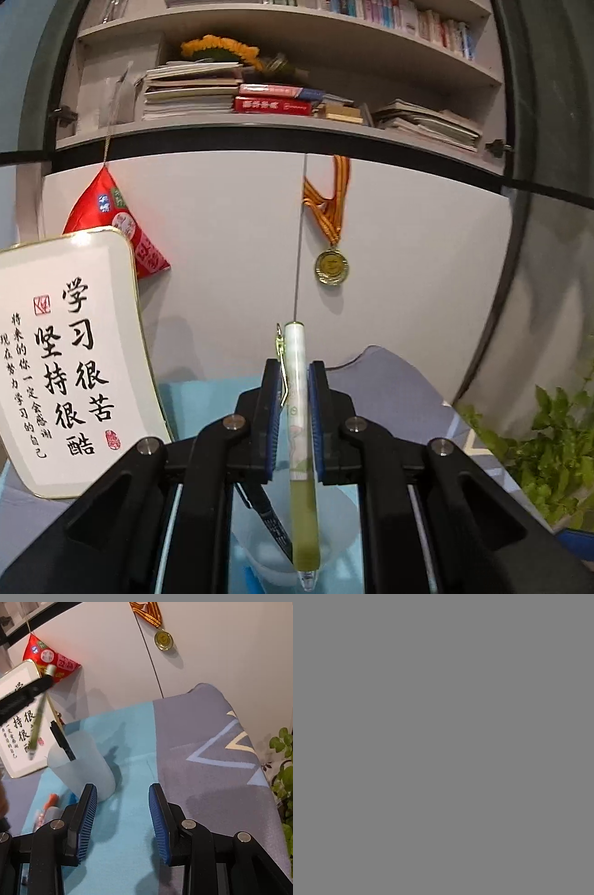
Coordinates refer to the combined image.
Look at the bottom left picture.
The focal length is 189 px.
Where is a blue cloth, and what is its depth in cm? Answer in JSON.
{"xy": [134, 739], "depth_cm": 37.1}
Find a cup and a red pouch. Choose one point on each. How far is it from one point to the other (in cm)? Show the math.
Cup: pixel (88, 772), depth ≈ 24.7 cm
Red pouch: pixel (52, 659), depth ≈ 52.2 cm
Gap across the image ≈ 34.4 cm
Depth gap = 52.2 − 24.7 = 27.5 cm
Total distance = √(gap across the image² + depth gap²) = √(34.4² + 27.5²) = 44.0 cm
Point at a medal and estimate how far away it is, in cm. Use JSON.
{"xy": [164, 639], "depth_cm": 47.7}
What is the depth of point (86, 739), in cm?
26.1
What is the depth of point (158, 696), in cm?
62.7
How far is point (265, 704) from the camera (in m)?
0.533
